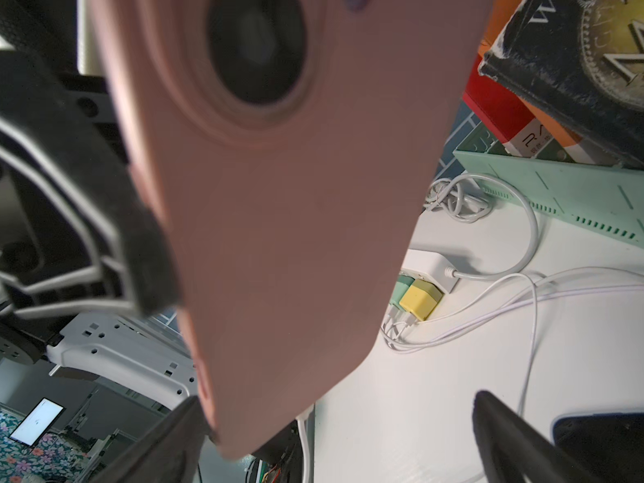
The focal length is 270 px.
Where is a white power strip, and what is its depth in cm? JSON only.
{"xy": [426, 265], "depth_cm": 35.8}
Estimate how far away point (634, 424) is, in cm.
17.1
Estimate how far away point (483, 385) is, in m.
0.259
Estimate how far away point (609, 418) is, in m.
0.181
